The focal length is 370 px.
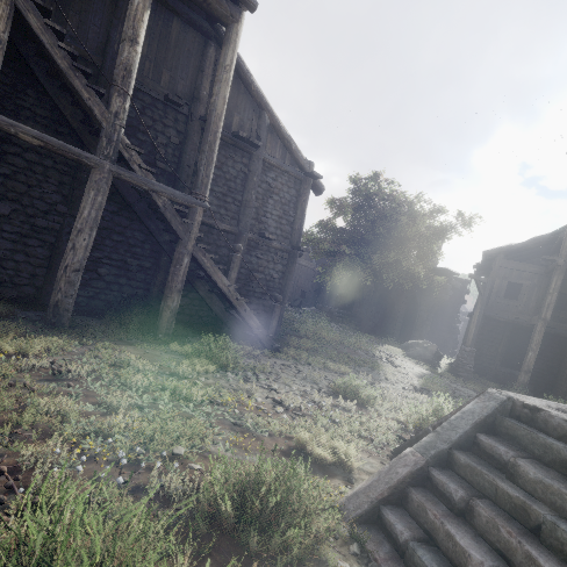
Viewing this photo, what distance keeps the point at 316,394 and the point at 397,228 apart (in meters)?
18.5

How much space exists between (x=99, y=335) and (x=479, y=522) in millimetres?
7993

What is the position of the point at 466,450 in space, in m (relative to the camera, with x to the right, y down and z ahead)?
(1.99, 1.81, 3.83)

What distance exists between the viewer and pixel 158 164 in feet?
37.9

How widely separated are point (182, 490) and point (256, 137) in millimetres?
12262

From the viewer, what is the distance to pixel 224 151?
12864mm

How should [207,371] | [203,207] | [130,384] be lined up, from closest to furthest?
[130,384] → [207,371] → [203,207]

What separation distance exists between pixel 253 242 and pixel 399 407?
307 inches

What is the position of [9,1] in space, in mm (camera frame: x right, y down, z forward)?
(-5095, -5253, 7602)

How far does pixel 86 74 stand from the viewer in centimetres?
851

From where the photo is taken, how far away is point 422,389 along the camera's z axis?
12.1 m

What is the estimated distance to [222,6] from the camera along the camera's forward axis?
9916 millimetres

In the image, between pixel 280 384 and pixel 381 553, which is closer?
pixel 381 553

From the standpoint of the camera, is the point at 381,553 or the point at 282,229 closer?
the point at 381,553

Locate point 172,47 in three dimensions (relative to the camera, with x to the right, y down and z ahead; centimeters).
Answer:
(-320, -688, 1149)

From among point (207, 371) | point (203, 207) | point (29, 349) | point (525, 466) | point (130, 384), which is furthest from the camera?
point (203, 207)

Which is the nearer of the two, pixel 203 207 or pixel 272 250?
pixel 203 207

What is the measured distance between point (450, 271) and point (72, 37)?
25.2 metres

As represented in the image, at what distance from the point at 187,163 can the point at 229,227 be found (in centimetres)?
238

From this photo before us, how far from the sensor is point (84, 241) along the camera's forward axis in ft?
28.2

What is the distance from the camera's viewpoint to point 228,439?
4.88 metres

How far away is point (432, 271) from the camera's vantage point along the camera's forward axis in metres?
27.7

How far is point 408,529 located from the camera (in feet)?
10.7
